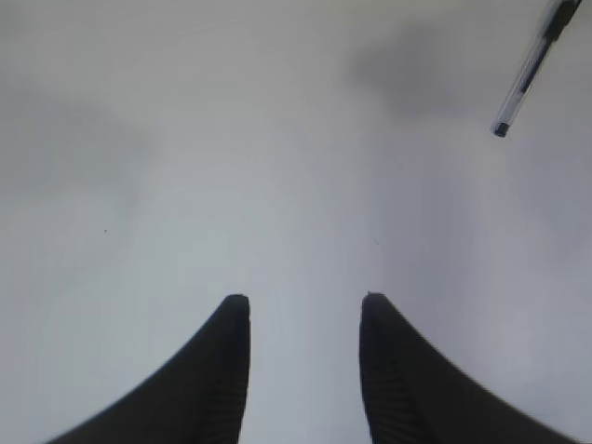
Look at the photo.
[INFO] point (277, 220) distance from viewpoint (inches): 14.0
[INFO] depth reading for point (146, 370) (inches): 14.1
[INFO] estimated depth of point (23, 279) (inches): 14.0
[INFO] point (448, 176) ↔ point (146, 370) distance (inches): 10.9
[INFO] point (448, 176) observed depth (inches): 13.9
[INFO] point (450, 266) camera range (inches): 14.0
